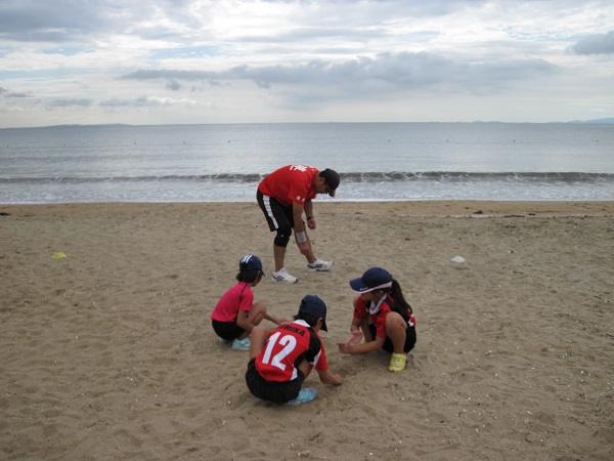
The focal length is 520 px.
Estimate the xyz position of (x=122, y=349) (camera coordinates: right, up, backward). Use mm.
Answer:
(-1704, -1100, -4754)

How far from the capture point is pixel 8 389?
4.02m

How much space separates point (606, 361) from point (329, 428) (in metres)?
2.58

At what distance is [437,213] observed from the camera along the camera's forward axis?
13680mm

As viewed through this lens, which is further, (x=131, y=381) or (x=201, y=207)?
(x=201, y=207)

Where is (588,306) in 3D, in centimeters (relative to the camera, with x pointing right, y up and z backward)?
(309, -84, -566)

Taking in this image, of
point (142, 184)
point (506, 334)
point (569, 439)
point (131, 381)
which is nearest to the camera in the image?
point (569, 439)

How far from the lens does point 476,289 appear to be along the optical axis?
6324 millimetres

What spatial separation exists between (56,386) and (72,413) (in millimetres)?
496

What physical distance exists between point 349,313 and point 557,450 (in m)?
2.64

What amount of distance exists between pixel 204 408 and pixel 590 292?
188 inches

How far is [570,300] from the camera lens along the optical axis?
5.86 m

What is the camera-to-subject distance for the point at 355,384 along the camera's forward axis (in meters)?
3.99

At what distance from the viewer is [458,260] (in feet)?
24.7

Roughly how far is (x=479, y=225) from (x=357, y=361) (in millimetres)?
6293

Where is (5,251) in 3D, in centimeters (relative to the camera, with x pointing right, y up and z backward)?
(-481, -33, -823)

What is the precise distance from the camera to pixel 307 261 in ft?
25.0

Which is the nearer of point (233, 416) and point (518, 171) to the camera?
point (233, 416)

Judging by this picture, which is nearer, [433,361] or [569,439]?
[569,439]

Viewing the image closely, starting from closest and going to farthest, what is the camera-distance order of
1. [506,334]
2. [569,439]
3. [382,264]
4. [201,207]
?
1. [569,439]
2. [506,334]
3. [382,264]
4. [201,207]

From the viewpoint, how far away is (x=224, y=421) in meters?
3.54

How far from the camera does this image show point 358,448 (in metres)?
3.23

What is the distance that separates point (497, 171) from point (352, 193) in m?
11.6
